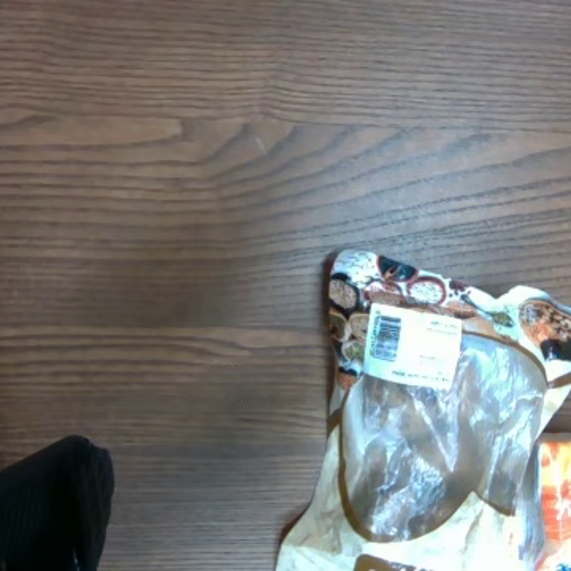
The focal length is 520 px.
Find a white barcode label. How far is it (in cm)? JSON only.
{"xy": [413, 343], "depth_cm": 27.1}
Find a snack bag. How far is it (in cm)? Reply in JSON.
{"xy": [462, 359], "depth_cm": 27.1}
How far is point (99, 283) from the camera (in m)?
0.30
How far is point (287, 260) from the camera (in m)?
0.31
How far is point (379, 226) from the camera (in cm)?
31.4
